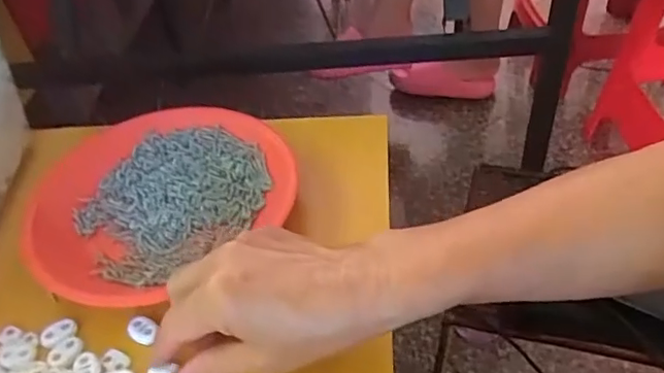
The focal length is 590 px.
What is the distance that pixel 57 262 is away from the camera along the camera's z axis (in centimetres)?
41.8

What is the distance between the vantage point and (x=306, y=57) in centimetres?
71.5

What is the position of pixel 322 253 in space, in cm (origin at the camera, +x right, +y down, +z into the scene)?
(-0.5, 3.6, 31.9)

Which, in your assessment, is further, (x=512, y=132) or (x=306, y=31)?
(x=306, y=31)

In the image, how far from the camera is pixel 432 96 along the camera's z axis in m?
1.387

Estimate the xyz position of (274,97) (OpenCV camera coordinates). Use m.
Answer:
(-0.139, -0.217, 1.442)

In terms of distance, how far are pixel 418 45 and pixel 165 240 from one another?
0.404 meters

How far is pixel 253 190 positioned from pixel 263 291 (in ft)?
0.518

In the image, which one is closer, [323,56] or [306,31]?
[323,56]

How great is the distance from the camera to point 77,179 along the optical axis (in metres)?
0.476

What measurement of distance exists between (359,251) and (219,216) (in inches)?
6.01

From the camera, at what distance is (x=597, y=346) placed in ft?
1.842

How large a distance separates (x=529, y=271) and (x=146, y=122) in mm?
339

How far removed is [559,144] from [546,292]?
3.186ft

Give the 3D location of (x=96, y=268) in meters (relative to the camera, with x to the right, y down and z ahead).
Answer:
(-0.165, 0.057, 0.414)

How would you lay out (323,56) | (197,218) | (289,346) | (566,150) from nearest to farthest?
(289,346)
(197,218)
(323,56)
(566,150)

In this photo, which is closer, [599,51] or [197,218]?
[197,218]

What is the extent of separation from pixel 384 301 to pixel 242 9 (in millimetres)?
1698

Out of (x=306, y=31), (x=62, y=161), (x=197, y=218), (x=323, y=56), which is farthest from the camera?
(x=306, y=31)

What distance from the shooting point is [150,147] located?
1.605ft

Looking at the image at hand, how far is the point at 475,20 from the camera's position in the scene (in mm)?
1783

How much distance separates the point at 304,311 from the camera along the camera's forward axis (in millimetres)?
302

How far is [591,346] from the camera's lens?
563 mm
